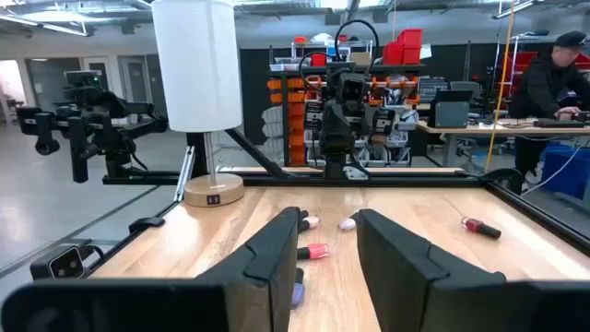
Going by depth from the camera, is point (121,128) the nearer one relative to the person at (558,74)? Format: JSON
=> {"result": true}
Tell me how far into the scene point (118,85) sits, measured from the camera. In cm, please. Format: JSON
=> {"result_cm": 460.4}
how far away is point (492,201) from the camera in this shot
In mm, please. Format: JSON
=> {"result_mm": 652}
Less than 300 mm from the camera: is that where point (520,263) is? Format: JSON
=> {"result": false}
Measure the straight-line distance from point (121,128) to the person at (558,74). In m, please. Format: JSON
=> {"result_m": 3.086}
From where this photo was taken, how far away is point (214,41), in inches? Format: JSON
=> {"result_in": 22.1}
